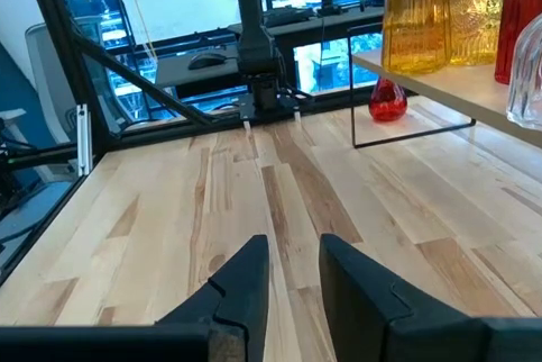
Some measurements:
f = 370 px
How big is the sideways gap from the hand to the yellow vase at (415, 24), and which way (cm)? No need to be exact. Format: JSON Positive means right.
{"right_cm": 14}
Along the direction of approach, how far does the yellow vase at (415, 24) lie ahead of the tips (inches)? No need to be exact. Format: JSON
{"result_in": 11}
